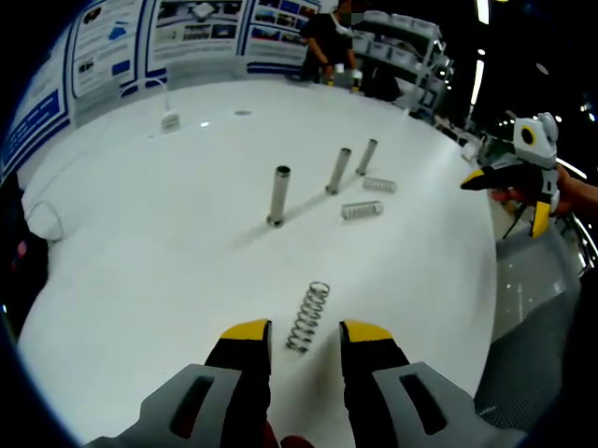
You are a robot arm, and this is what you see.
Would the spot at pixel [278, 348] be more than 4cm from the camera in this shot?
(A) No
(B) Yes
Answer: B
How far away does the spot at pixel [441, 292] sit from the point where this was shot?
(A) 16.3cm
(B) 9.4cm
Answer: A
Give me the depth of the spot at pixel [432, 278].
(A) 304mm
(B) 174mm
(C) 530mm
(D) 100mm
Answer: B
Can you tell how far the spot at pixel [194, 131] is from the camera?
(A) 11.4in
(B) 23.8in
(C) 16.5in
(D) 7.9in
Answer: A
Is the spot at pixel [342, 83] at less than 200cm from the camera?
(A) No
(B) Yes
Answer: B
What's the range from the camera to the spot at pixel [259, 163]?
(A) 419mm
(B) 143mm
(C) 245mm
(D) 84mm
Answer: C
